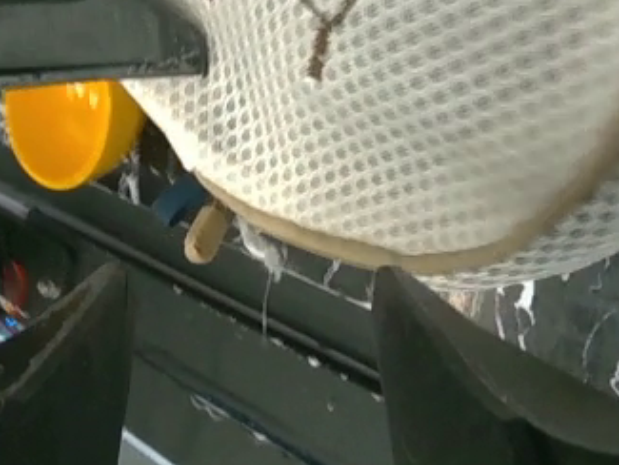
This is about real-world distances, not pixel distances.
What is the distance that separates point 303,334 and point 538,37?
0.320 metres

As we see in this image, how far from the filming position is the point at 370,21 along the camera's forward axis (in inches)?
6.25

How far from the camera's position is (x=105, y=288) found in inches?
4.90

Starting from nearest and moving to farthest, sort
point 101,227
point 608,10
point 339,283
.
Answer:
1. point 608,10
2. point 339,283
3. point 101,227

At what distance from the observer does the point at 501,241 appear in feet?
0.540

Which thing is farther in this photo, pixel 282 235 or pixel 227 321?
pixel 227 321

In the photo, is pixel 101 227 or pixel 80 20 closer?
pixel 80 20

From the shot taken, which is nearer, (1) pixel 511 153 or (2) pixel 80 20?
(1) pixel 511 153

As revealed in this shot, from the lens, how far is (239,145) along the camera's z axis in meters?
0.199

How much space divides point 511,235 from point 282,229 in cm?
6.4

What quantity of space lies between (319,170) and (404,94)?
0.111ft

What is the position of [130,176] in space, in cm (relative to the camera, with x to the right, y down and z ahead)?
(-12.4, -3.9, 50.7)

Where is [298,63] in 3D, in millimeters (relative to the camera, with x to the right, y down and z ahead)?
(-3, -40, 176)

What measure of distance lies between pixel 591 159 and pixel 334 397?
0.303 meters

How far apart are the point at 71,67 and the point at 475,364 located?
5.45 inches

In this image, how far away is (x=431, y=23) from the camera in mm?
151

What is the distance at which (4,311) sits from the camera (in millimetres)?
619

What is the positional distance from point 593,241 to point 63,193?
47.3 cm

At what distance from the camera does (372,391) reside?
1.353ft

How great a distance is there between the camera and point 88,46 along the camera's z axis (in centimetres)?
18.7

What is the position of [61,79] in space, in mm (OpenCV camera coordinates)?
(-65, -40, 189)

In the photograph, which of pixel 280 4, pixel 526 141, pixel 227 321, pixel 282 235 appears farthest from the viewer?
pixel 227 321

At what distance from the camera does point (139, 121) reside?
460mm
